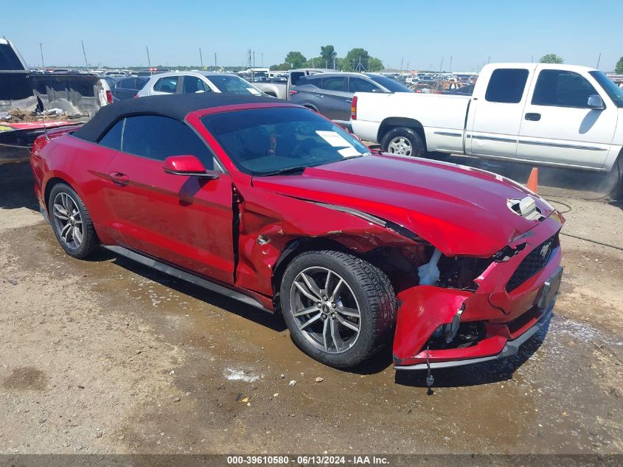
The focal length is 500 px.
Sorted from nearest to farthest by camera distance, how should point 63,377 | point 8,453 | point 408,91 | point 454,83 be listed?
point 8,453 → point 63,377 → point 408,91 → point 454,83

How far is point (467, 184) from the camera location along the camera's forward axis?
3.45m

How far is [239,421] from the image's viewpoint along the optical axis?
2.77 metres

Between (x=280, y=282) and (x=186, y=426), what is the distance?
1069 mm

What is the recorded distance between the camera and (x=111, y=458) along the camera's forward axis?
2.51m

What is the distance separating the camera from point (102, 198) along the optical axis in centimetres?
430

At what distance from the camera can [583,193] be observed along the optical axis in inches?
315

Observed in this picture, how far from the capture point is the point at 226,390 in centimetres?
303

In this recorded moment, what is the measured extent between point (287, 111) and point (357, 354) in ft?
7.37

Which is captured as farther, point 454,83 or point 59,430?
point 454,83

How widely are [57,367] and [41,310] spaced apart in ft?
3.10

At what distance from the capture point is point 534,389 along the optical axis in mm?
3061

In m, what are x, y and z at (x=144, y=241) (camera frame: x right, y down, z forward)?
(-1.37, 0.07, 4.07)

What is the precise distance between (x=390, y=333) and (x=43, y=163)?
12.7 ft

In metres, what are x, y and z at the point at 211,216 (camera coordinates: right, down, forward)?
(-0.70, -0.12, 3.48)

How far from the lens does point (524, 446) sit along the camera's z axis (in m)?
2.59

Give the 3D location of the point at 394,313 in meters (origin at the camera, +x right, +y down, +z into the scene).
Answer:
(0.49, 0.47, 2.91)

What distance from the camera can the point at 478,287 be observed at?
107 inches

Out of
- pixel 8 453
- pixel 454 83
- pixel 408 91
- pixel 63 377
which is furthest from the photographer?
pixel 454 83

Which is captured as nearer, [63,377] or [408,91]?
[63,377]

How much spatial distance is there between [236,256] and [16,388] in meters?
1.57

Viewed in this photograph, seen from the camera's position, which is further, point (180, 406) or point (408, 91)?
point (408, 91)

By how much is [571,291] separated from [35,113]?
7915mm
